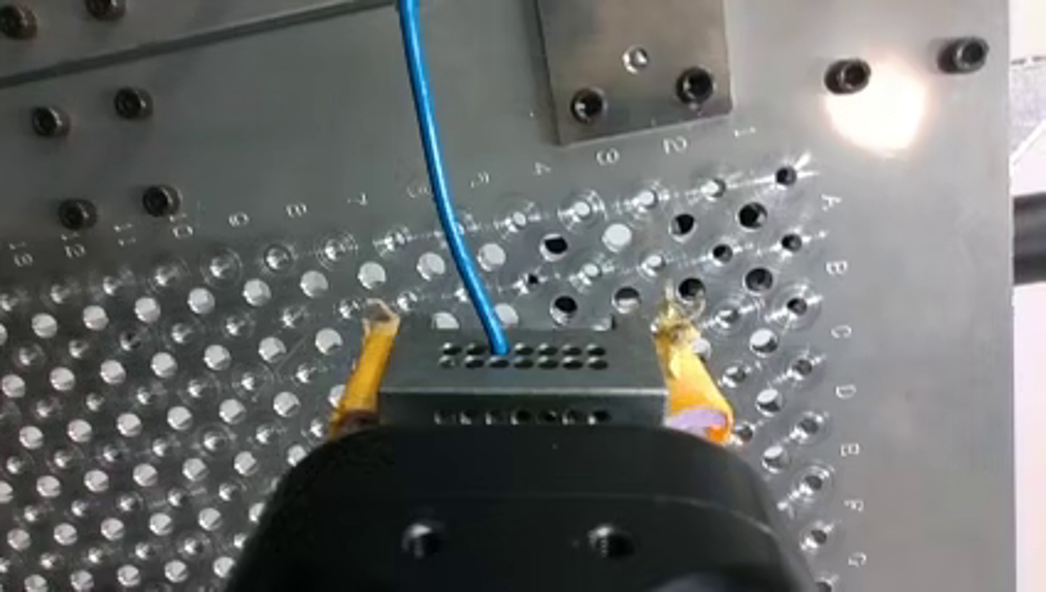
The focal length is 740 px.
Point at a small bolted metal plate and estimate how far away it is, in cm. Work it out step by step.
Pixel: (637, 57)
Opposite edges: (550, 72), (726, 55)
Span in pixels = sqrt((726 - 550)^2 + (72 - 55)^2) = 177 px
Real span: about 5.0 cm
Depth = focal length * real span / span in pixels = 740 * 5.0 / 177 = 20.9 cm
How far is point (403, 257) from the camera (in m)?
0.240
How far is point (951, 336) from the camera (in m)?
0.227
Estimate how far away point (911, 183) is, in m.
0.217
